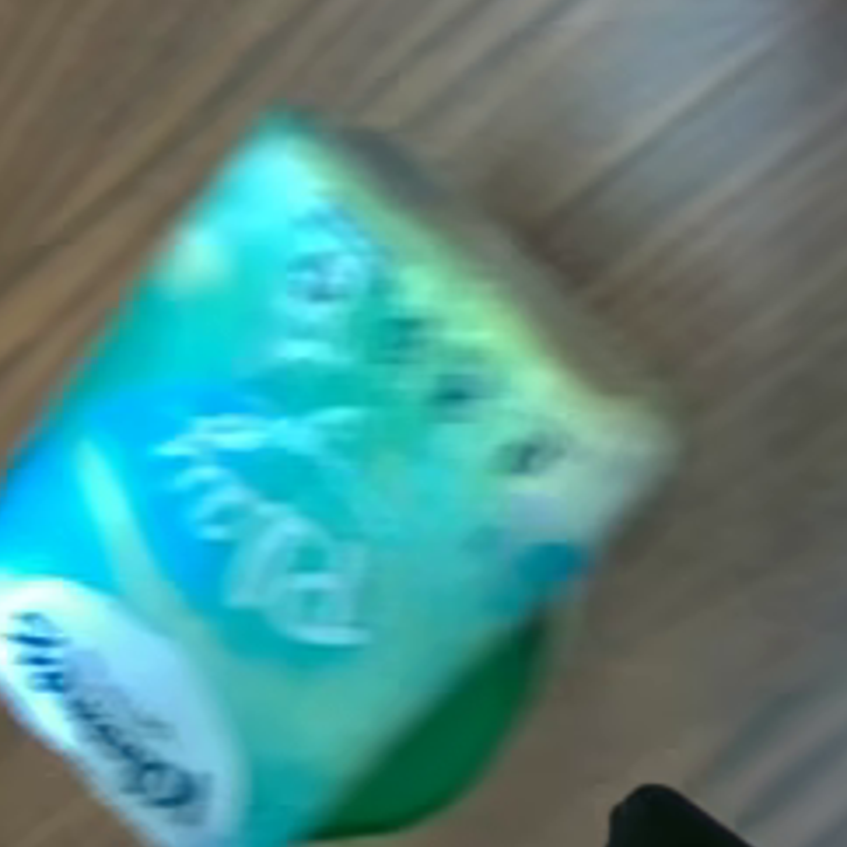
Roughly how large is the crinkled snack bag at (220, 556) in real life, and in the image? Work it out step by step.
Actual span: about 7.5 cm
Endpoints: (46, 737), (513, 254)
Span in pixels = sqrt((513 - 46)^2 + (737 - 254)^2) = 672 px
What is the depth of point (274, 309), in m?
0.11
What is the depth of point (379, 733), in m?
0.12
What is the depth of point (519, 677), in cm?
14.0
